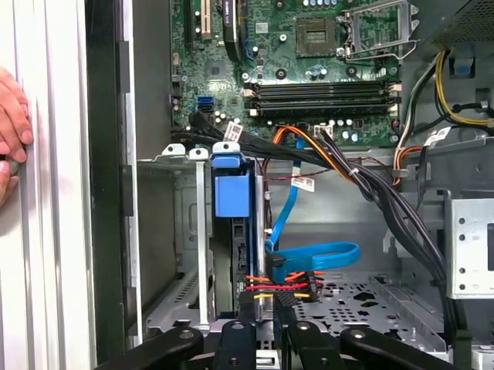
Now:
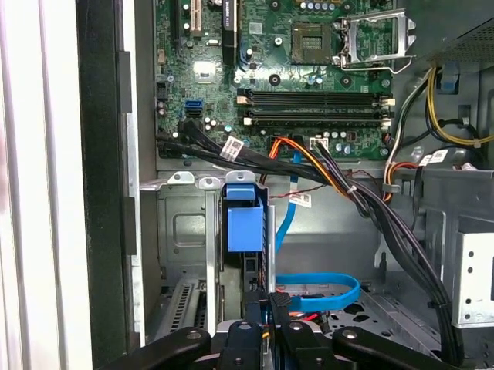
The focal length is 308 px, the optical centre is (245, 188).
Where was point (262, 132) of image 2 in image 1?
[269, 122]
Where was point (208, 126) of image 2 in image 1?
[218, 119]
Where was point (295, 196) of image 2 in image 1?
[297, 180]
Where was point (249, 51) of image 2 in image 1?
[255, 48]
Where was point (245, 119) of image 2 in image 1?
[251, 110]
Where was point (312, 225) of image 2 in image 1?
[322, 215]
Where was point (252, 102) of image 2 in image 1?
[259, 95]
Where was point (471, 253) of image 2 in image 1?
[461, 220]
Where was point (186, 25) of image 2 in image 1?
[197, 29]
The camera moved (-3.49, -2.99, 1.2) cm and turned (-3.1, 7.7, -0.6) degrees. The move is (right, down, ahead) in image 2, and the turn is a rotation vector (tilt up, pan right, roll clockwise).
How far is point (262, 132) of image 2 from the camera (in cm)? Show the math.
Match in image 1: (269, 122)
Lens distortion: small
Corrected for the turn = (269, 122) rotated by (3.1, -7.7, 0.6) degrees = (228, 104)
Parallax in x = 228 - 262 = -34 px
Pixels from centre = 228 - 245 = -17 px
Depth = (focal length * move right - pixels from centre * move ahead) / parallax = (308 * (-3.49) - (-17) * 1.2) / (-34) = (-1074.92 - (-20.4)) / (-34) = -1054.52 / (-34) = 31.0 cm
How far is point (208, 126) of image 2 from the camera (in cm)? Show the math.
Match in image 1: (218, 119)
Lens distortion: small
Corrected for the turn = (218, 119) rotated by (3.1, -7.7, 0.6) degrees = (176, 99)
Parallax in x = 176 - 208 = -32 px
Pixels from centre = 176 - 245 = -69 px
Depth = (focal length * move right - pixels from centre * move ahead) / parallax = (308 * (-3.49) - (-69) * 1.2) / (-32) = (-1074.92 - (-82.8)) / (-32) = -992.12 / (-32) = 31.0 cm
